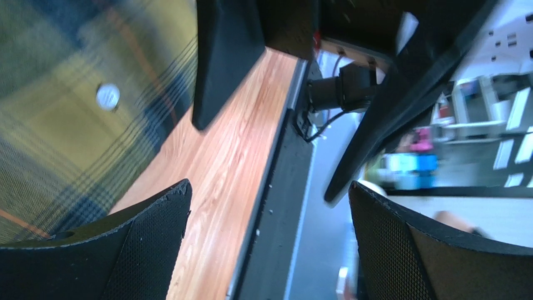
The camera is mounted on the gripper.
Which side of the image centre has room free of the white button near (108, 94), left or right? right
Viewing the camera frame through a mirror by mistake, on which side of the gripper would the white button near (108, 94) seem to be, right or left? right
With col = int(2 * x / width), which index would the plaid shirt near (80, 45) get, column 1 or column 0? column 0
